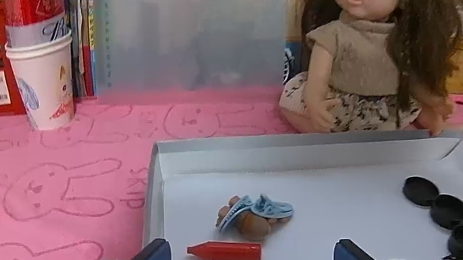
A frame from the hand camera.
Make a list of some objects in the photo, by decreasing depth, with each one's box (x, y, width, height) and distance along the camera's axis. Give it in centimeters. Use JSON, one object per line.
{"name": "white paper cup", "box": [5, 33, 69, 97], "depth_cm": 32.1}
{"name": "small brown toy", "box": [216, 196, 74, 45], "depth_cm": 23.7}

